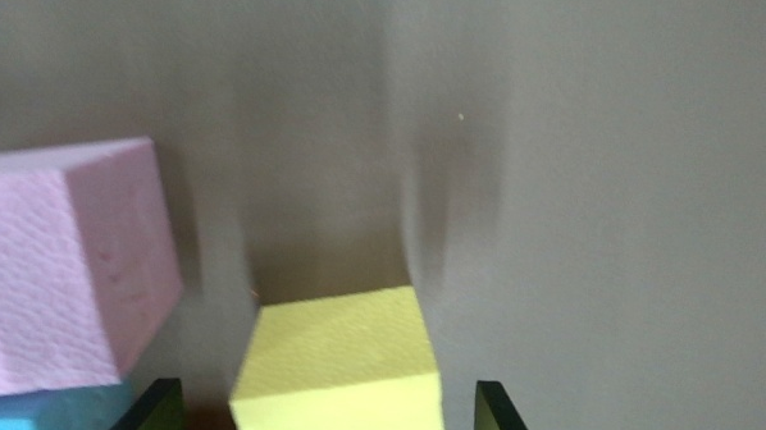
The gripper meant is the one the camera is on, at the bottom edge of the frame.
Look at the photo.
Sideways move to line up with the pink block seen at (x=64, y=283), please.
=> 2.6 inches left.
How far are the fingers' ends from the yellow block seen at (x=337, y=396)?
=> 1.4 inches.
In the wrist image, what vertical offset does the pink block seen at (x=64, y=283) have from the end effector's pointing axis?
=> 1.9 inches up.
